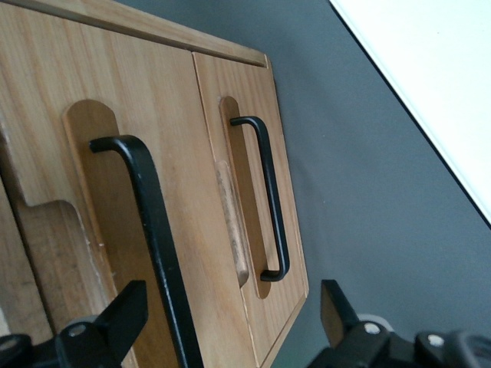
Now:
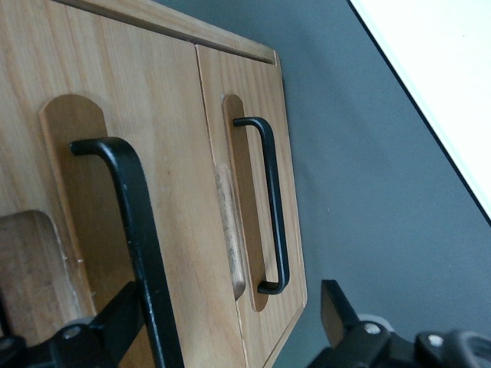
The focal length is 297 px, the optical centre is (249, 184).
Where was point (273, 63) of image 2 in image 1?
[264, 66]
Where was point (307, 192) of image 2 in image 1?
[303, 187]
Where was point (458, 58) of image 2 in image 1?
[435, 54]
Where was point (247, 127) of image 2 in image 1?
[243, 126]
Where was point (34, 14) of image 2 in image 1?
[55, 33]
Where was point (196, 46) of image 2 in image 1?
[192, 53]
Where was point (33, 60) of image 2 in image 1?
[55, 71]
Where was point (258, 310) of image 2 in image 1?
[261, 297]
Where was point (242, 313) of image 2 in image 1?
[246, 300]
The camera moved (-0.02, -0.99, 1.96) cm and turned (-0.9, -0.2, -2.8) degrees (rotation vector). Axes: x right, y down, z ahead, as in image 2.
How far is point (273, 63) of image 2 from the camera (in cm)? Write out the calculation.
Match in image 1: (264, 66)
Lens distortion: small
Corrected for the turn = (264, 66) rotated by (0.9, 0.2, 2.8) degrees = (271, 61)
Parallax in x = 271 − 273 = -2 px, too small to triangulate
Estimated depth ≈ 35.6 cm
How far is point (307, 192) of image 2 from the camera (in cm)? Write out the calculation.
Match in image 1: (303, 187)
Lens distortion: small
Corrected for the turn = (303, 187) rotated by (0.9, 0.2, 2.8) degrees = (304, 185)
Parallax in y = 185 − 192 = -7 px, too small to triangulate
Estimated depth ≈ 39.3 cm
